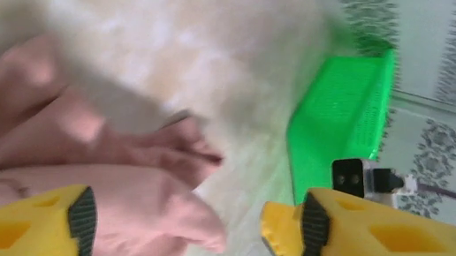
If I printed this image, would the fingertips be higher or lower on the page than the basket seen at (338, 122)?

Lower

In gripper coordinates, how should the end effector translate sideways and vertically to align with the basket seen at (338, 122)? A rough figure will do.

Right 200 millimeters / down 203 millimeters

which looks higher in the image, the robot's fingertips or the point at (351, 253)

The robot's fingertips

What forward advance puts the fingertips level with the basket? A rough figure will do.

348 millimeters

